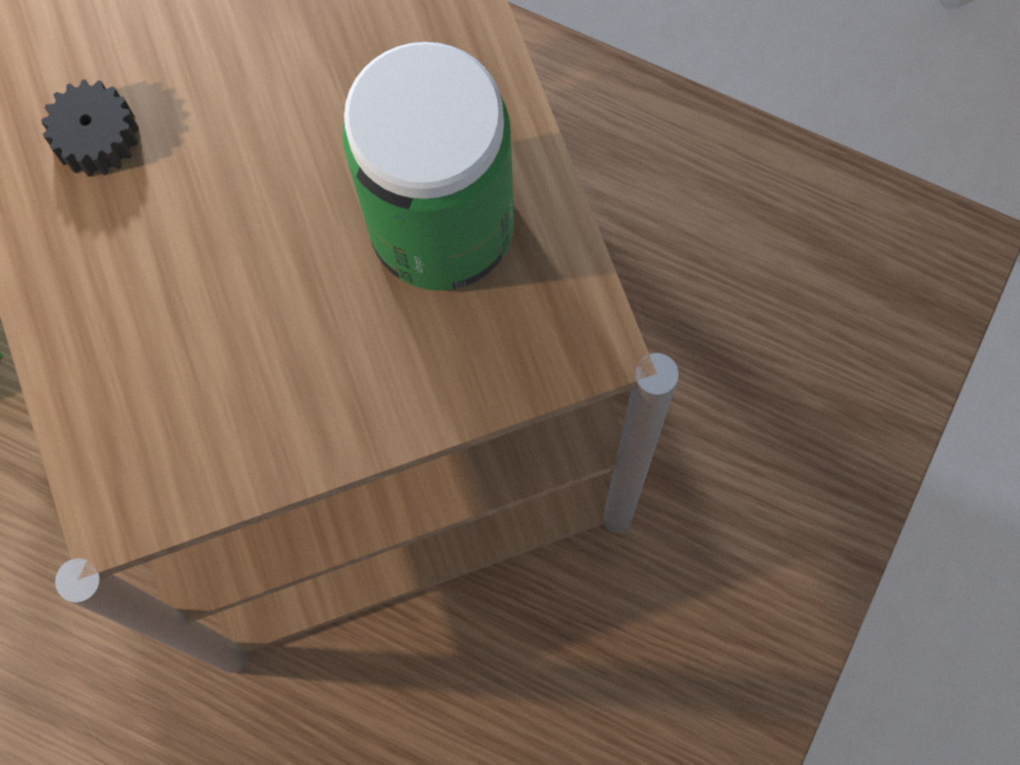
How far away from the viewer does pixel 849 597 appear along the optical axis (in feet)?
3.786

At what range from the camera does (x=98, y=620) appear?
1.159 m

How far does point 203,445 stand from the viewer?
2.542 ft

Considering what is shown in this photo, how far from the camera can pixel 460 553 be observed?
1153 mm

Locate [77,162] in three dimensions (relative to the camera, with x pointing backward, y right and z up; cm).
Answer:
(-80.5, -21.7, 11.0)

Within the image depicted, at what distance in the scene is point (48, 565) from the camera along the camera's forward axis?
1170mm

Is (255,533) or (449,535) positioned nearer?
(255,533)

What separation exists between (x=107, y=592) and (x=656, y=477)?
0.505 meters

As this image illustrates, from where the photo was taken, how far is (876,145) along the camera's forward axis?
2149mm

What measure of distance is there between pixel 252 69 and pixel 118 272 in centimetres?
12.6

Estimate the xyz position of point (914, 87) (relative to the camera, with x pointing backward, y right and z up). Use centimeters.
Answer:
(-217.0, 54.8, 40.0)

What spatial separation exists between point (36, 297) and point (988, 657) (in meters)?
1.487

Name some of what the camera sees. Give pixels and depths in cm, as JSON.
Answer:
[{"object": "gear", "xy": [90, 127], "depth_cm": 79.7}]

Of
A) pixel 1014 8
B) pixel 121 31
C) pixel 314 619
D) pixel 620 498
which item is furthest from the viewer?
pixel 1014 8

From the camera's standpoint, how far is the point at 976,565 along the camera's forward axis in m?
2.002

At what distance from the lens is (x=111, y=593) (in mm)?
783

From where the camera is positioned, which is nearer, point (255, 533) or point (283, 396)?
point (283, 396)

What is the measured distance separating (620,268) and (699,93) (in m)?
0.159
